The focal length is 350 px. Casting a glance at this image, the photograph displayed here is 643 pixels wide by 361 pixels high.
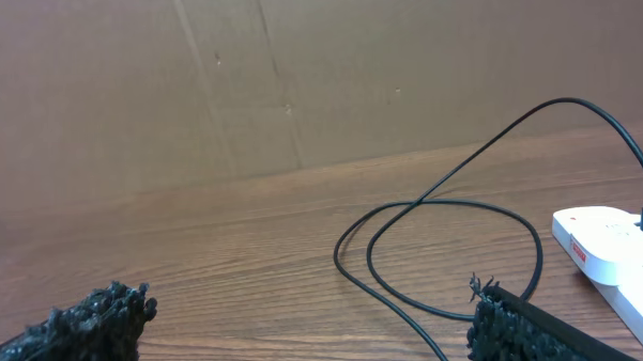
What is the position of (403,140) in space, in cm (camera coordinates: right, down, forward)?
(14.3, -7.0, 60.7)

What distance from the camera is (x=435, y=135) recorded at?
0.595 meters

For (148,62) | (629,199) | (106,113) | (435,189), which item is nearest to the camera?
(629,199)

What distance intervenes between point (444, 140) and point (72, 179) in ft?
2.577

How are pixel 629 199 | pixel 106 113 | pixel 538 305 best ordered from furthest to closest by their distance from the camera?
pixel 106 113
pixel 629 199
pixel 538 305

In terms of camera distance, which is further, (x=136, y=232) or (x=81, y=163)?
(x=81, y=163)

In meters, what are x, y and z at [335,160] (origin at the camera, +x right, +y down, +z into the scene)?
(0.026, -0.037, 0.643)

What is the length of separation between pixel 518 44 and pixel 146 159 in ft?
2.289

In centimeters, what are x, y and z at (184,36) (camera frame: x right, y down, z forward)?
(-23.3, -24.5, 57.9)

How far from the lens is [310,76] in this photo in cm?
57.9

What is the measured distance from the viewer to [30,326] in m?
0.419

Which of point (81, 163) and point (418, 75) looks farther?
point (81, 163)

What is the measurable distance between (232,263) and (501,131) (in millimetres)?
470

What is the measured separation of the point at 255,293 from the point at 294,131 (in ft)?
1.066

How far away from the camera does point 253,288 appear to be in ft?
1.283

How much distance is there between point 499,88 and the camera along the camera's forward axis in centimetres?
54.7

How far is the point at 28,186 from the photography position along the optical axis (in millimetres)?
781

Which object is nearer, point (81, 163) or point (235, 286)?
point (235, 286)

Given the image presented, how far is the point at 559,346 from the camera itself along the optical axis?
2.61 inches

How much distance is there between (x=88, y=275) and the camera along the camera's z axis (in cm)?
49.6

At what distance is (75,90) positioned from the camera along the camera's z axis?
0.653m

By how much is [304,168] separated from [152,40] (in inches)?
13.76

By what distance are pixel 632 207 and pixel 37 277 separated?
2.589 feet
